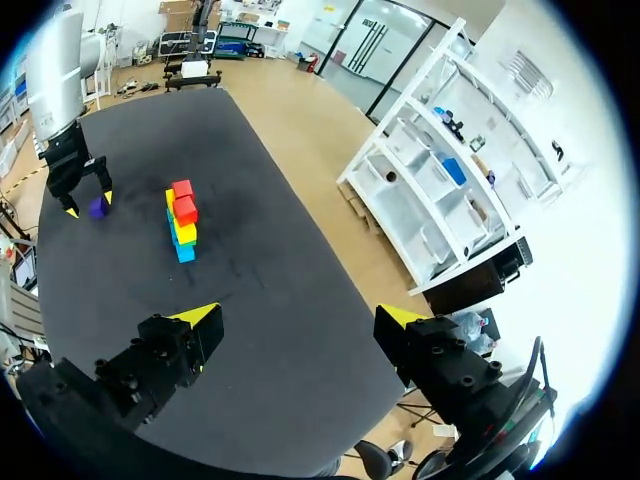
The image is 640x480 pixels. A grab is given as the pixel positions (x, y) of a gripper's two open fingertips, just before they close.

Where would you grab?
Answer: [[167, 214], [200, 207]]

